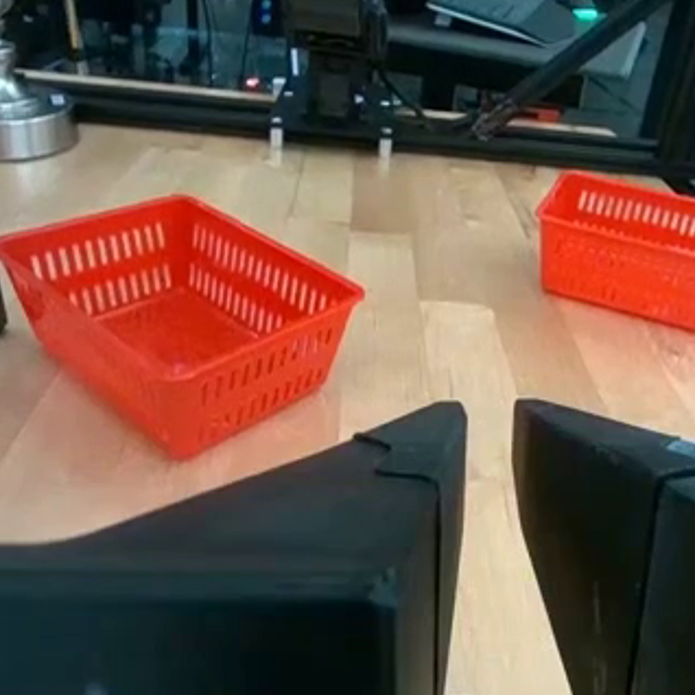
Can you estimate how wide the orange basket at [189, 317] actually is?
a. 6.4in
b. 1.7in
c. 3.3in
a. 6.4in

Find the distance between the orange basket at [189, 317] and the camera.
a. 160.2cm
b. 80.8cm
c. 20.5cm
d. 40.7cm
d. 40.7cm

